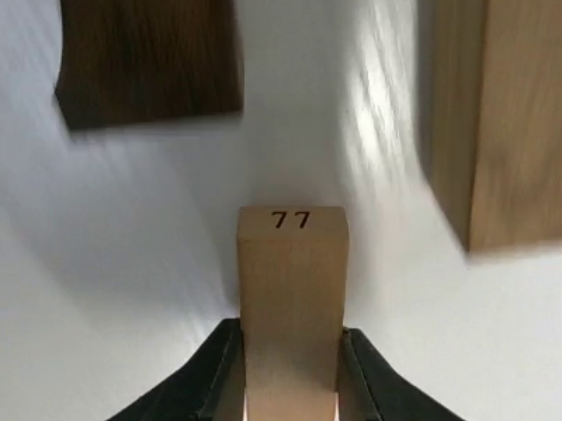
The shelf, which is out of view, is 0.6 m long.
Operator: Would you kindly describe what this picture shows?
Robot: A gripper with black fingers holds a tan block marked 77 above a pale, shiny surface, with a dark brown block at the top left and another tan block at the right.
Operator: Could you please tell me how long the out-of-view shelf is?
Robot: The shelf is 0.6 m long.
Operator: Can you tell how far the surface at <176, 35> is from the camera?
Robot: ~9.4 cm.
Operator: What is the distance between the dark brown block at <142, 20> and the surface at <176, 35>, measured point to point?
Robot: ~0.6 cm.
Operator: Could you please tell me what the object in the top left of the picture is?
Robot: It is a dark brown block.
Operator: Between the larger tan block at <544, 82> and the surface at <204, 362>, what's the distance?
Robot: ~8.1 cm.
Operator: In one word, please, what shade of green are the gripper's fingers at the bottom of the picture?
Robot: Black
